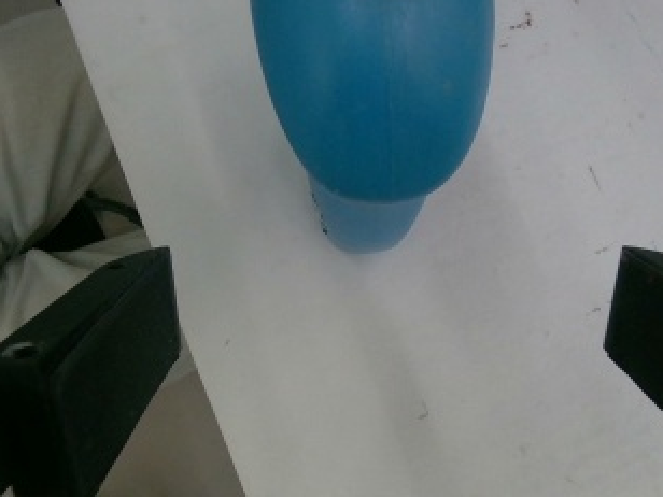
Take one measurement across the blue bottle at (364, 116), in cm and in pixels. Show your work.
Actual size ≈ 4.6 cm
Endpoints: (278, 116), (481, 116)
Apparent size = 481 - 278 = 203 px
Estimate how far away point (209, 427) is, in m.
0.829
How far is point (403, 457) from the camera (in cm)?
23.9
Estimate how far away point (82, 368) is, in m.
0.065
